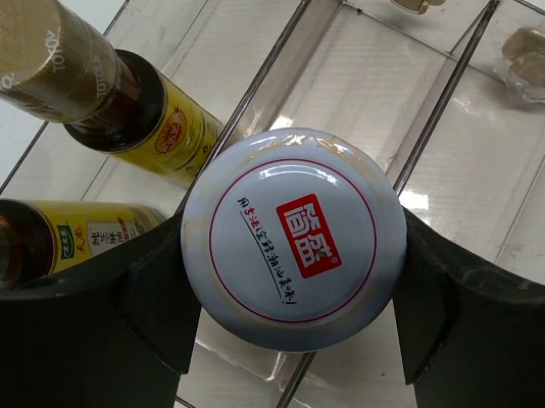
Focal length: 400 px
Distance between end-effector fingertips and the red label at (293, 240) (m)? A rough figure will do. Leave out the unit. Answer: 0.04
